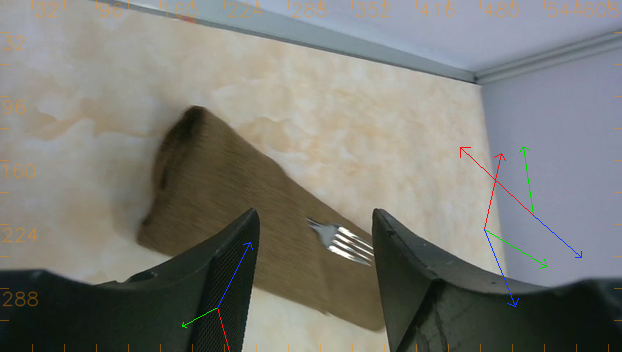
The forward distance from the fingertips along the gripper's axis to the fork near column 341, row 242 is 2 in.
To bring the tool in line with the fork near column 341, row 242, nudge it right.
